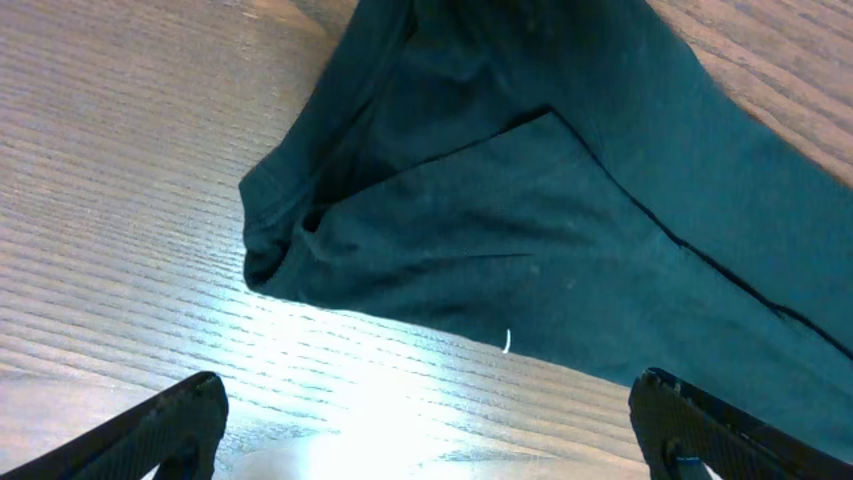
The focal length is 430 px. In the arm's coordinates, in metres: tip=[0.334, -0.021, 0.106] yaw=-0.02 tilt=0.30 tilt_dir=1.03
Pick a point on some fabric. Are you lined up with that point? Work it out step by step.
Fabric: pixel (520, 180)
Going straight down, the gripper lands at: (392, 263)
Error right in the picture: about 0.061 m
Error up in the picture: about 0.039 m
Picture right, in the arm's axes = (cos(yaw), sin(yaw)) = (cos(-0.02), sin(-0.02)) = (1.000, -0.020)
Picture up, in the arm's axes = (-sin(yaw), cos(yaw)) = (0.020, 1.000)
Move = error right * picture right + error up * picture up = 0.061 * (1.000, -0.020) + 0.039 * (0.020, 1.000) = (0.062, 0.038) m
Target = tip + move = (0.334, -0.021) + (0.062, 0.038) = (0.396, 0.017) m
Distance to move = sqrt(0.062^2 + 0.038^2) = 0.073 m
Lined up (within 0.02 m)? 0.073 >= 0.02, so no
